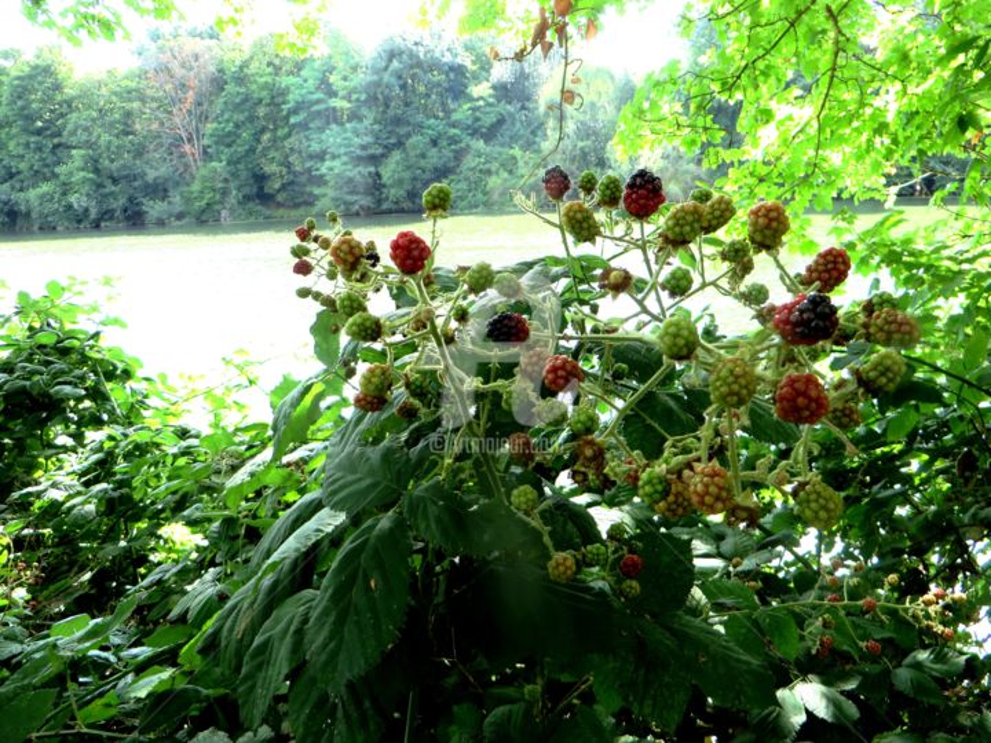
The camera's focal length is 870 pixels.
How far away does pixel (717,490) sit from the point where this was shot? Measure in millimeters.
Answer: 288 millimeters, roughly.
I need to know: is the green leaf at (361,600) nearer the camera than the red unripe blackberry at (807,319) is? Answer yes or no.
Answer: No.
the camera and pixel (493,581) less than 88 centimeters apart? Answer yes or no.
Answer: Yes.
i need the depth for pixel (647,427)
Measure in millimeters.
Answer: 404 millimeters from the camera.
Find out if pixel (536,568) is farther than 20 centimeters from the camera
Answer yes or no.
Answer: Yes.
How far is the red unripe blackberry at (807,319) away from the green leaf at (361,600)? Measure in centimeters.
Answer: My estimate is 19.2 centimeters.
